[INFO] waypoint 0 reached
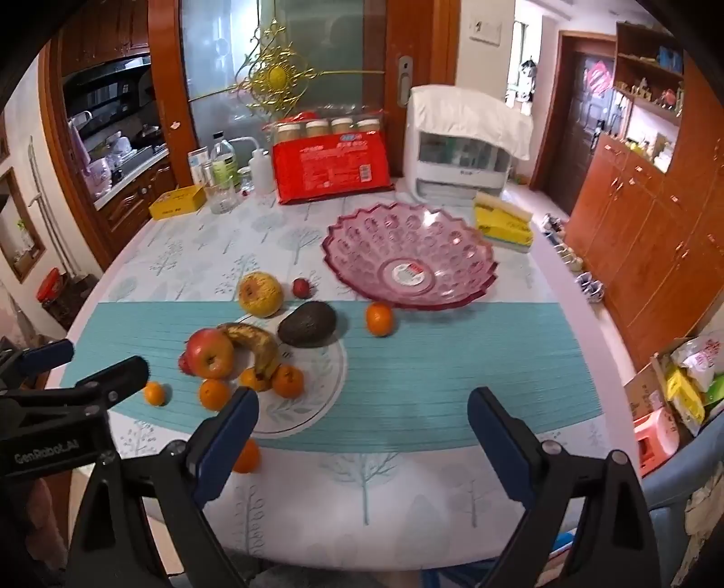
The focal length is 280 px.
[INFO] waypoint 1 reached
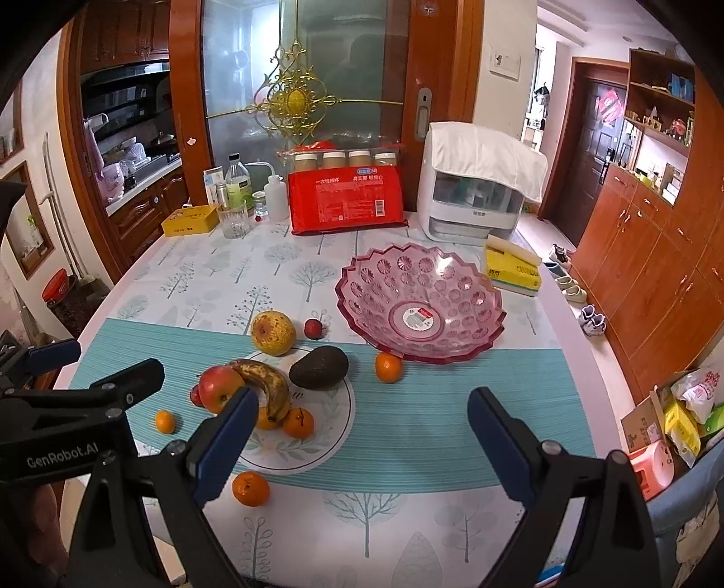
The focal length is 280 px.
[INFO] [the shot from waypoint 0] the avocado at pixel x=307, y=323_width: 7.8 cm.
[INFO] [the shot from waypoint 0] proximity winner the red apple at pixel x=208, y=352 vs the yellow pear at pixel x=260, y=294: The red apple.
